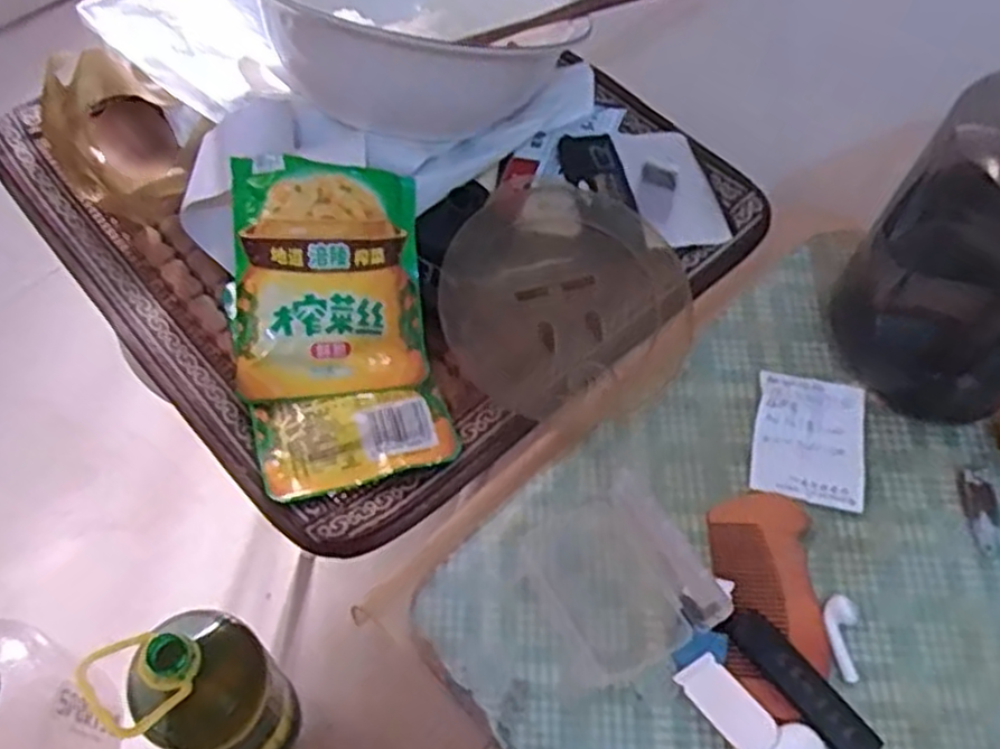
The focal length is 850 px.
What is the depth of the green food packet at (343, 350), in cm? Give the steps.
Opposite edges: (295, 155), (354, 488)
Physical size ≈ 18.7 cm
Apparent size = √((354 − 295)² + (488 − 155)²) = 338 px
Distance = focal length × physical size ÷ apparent size = 850 × 18.7 ÷ 338 = 47.0 cm
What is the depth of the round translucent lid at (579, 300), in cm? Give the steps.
Opposite edges: (437, 300), (692, 300)
Physical size ≈ 15.0 cm
Apparent size = 692 − 437 = 255 px
Distance = focal length × physical size ÷ apparent size = 850 × 15.0 ÷ 255 = 50.0 cm
